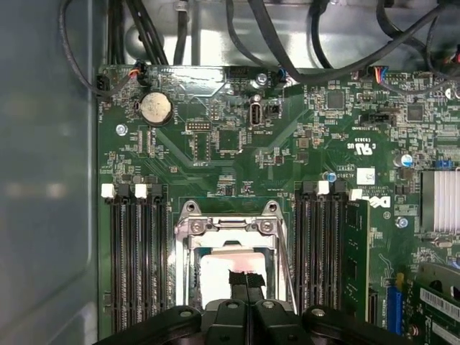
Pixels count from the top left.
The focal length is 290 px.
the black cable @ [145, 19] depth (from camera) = 20.1 cm
